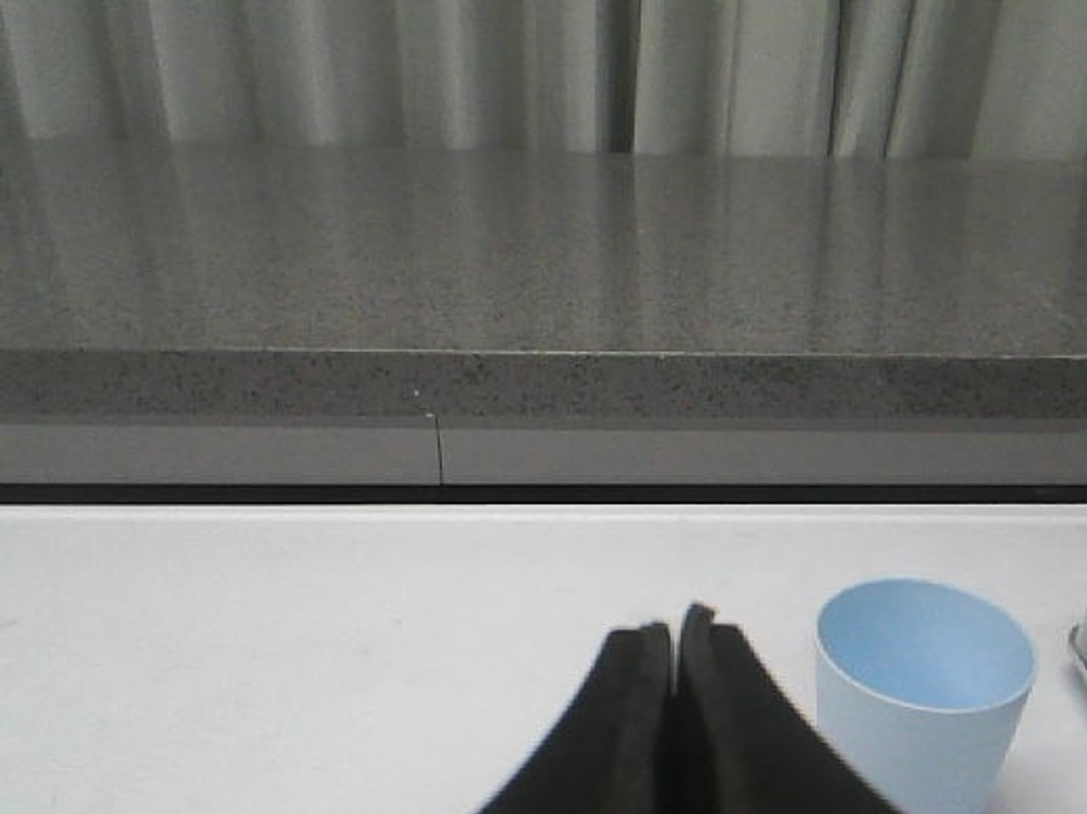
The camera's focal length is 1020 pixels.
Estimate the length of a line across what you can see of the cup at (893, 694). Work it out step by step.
Real span ≈ 6.6 cm
Edges: (818, 666), (1010, 739)
Span in pixels = √((1010 - 818)² + (739 - 666)²) = 205 px
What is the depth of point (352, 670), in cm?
46.4
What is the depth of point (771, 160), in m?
1.119
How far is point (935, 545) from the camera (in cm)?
57.3
